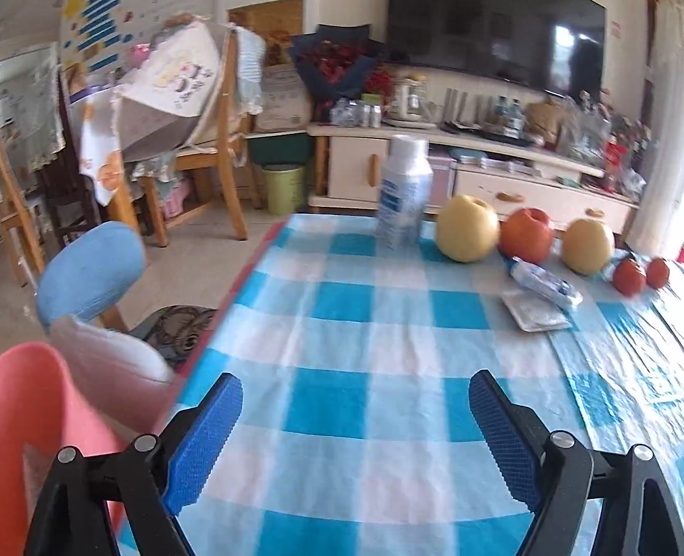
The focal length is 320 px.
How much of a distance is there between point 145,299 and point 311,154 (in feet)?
3.087

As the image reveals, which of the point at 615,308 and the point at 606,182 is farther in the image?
the point at 606,182

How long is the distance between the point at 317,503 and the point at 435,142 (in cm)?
134.6

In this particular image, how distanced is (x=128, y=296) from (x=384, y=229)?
1117 mm

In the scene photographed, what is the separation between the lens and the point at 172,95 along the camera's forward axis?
828 millimetres

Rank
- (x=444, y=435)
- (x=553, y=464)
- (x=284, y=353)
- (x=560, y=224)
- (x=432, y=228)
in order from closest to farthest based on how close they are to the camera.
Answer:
(x=553, y=464) < (x=444, y=435) < (x=284, y=353) < (x=432, y=228) < (x=560, y=224)

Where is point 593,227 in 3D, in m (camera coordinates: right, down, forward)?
(0.328, -0.071, 0.315)

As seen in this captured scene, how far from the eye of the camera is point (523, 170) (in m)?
1.242

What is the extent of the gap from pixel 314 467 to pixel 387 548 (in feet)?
0.222

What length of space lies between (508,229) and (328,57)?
1212mm

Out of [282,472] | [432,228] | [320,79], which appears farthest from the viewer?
[320,79]

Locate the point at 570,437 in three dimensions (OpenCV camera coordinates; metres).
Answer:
(0.061, 0.043, 0.060)

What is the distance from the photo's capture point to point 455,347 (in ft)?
0.824

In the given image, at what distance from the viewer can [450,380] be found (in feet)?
0.730

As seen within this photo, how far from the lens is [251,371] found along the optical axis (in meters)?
0.230

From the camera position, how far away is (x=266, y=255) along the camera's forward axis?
360 mm

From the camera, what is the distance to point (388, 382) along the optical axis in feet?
0.734

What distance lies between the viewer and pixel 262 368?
0.233 metres

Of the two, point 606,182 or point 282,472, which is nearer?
point 282,472

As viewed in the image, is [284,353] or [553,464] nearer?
[553,464]

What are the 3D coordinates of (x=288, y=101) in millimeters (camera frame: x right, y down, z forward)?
(-257, -821, 1295)

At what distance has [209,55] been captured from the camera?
32.65 inches

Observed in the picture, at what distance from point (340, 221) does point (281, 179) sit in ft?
3.501
